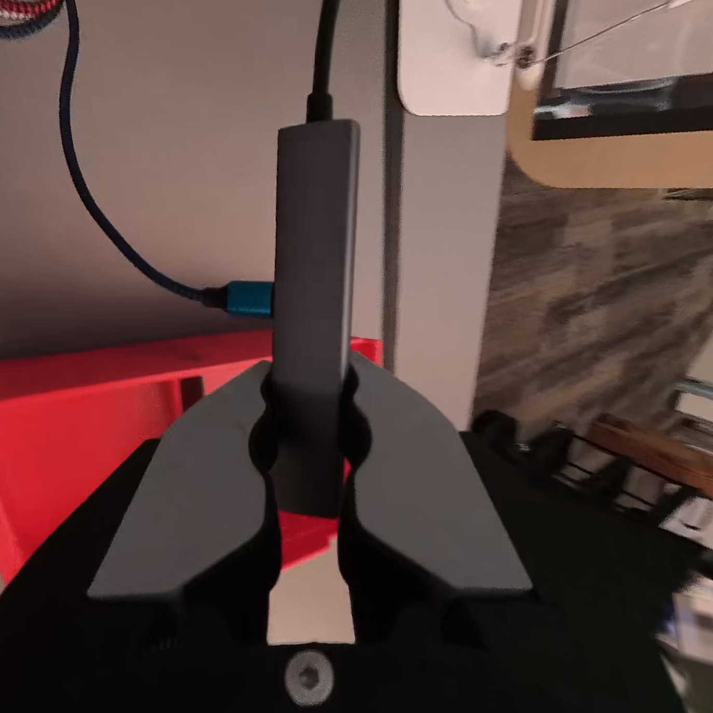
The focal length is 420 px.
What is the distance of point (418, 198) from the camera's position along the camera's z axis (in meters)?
0.460

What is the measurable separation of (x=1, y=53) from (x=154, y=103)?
0.278ft

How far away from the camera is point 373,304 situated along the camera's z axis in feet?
1.541

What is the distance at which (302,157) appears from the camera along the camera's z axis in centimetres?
10.3

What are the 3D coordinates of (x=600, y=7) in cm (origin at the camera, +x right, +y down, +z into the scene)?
(14.3, -20.6, 28.1)

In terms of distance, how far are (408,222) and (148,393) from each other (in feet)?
1.031

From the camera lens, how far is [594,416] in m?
2.862

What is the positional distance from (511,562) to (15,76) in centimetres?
34.8

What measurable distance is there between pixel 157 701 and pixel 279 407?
74mm

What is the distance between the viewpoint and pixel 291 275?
0.350 feet

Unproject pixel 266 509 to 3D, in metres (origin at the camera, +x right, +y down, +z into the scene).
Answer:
(-0.017, 0.028, 0.074)

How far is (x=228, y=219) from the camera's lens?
34.4 cm

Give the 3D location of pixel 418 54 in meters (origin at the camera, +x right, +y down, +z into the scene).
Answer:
(0.052, -0.267, 0.402)

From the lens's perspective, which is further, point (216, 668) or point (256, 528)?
point (256, 528)

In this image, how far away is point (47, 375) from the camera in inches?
9.48

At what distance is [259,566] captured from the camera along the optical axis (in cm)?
6.8

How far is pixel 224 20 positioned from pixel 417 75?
0.182 m

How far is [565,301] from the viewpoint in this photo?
2.148 m

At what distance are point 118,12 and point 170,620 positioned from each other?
34.9 centimetres
